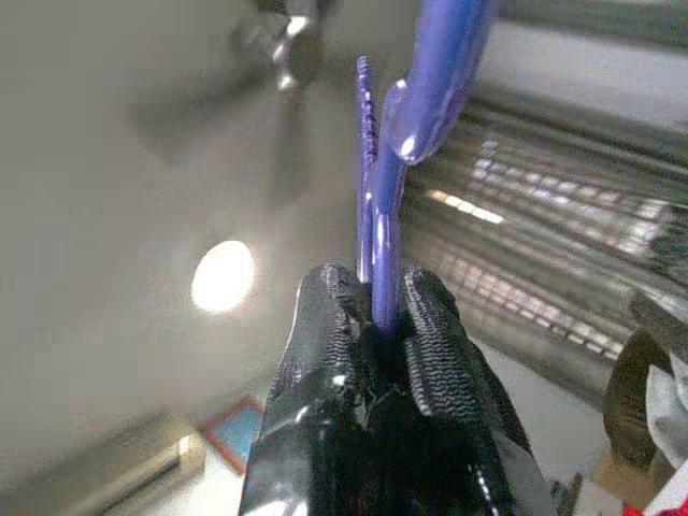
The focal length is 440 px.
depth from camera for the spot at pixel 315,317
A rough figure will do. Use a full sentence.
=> The depth of the spot at pixel 315,317 is 7 cm.
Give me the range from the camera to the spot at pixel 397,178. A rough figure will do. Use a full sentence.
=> Looking through the camera, the spot at pixel 397,178 is about 7 cm away.
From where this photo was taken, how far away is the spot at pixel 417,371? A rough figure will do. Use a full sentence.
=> Seen from the camera, the spot at pixel 417,371 lies at a depth of 6 cm.
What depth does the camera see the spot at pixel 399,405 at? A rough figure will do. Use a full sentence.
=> Relative to the camera, the spot at pixel 399,405 sits at a depth of 6 cm.
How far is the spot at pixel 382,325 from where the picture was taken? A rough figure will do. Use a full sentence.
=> Relative to the camera, the spot at pixel 382,325 sits at a depth of 7 cm.
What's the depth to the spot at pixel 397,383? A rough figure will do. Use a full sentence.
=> From the viewpoint of this photo, the spot at pixel 397,383 is 7 cm away.
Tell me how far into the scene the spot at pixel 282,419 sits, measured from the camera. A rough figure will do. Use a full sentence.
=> The spot at pixel 282,419 lies at roughly 6 cm from the camera.
